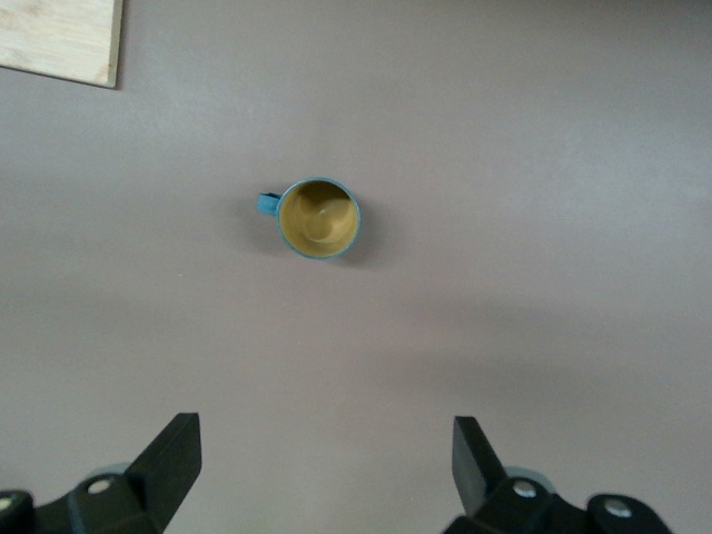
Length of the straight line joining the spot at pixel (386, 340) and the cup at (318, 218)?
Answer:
Approx. 7 in
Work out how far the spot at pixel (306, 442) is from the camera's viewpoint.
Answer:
Approx. 23 in
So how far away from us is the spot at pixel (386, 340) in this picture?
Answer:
Approx. 22 in
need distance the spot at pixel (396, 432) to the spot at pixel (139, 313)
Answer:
Approx. 14 in
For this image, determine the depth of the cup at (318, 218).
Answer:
Approx. 20 in
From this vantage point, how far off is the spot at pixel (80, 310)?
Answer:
Approx. 21 in
